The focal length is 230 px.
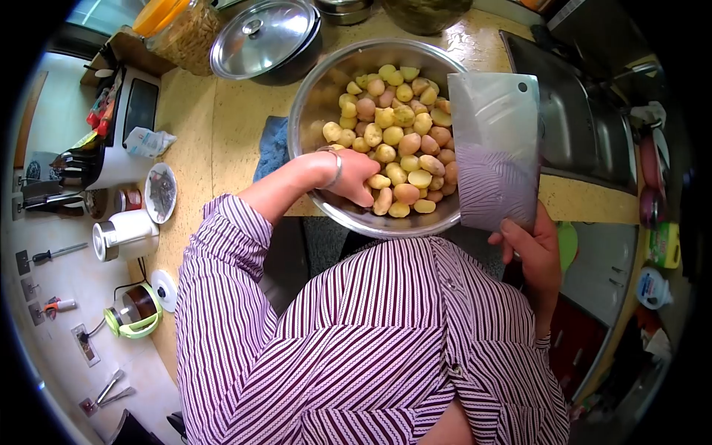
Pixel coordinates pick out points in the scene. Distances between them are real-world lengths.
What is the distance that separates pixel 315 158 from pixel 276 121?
23.3cm

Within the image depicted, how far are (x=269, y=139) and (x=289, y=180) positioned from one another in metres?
0.23

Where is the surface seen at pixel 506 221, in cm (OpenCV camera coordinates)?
(18.5, -0.3, 22.4)

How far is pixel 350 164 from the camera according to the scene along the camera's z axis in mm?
309

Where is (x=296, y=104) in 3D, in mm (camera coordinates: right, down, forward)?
(-86, -191, 324)

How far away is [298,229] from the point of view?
117.3 cm

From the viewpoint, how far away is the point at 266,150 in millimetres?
446

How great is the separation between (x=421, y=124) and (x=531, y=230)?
24.1cm

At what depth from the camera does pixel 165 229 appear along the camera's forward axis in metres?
0.52

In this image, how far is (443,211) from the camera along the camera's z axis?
1.226ft

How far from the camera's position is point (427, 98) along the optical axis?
34.0 cm

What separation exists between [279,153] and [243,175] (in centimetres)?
11.3

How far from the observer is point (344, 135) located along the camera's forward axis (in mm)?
401

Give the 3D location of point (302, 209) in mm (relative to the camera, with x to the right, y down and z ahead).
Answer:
(-97, -30, 465)

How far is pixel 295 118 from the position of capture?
329mm

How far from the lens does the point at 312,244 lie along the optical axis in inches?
49.83
